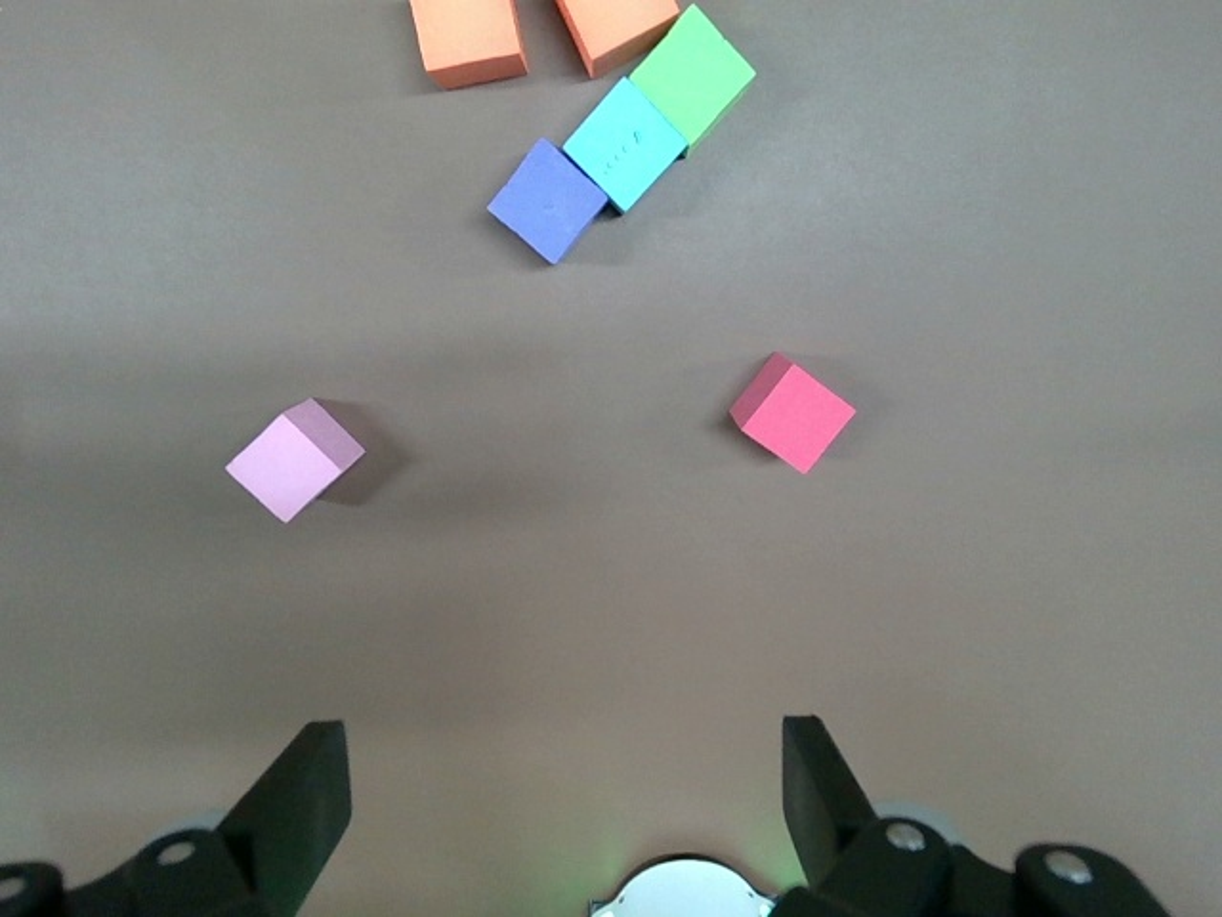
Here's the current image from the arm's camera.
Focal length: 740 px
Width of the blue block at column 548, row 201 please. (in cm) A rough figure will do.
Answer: 6 centimeters.
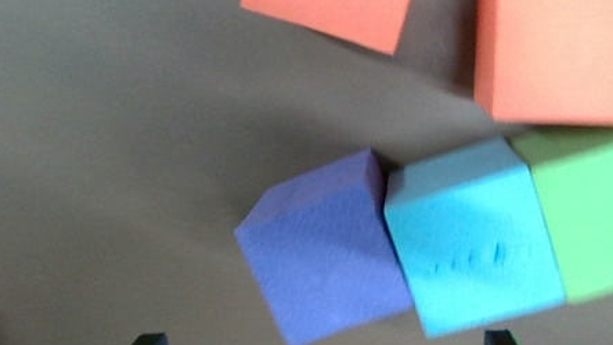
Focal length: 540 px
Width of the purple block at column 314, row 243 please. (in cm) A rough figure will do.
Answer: 6 centimeters.
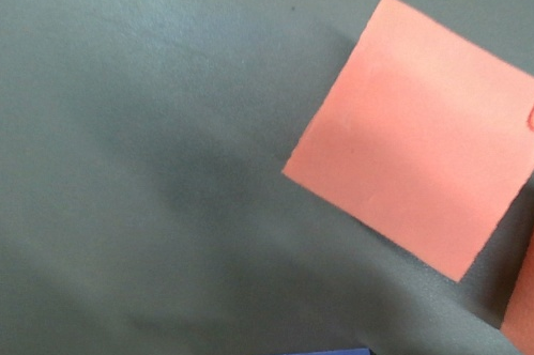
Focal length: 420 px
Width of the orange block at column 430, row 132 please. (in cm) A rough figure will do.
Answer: 6 centimeters.
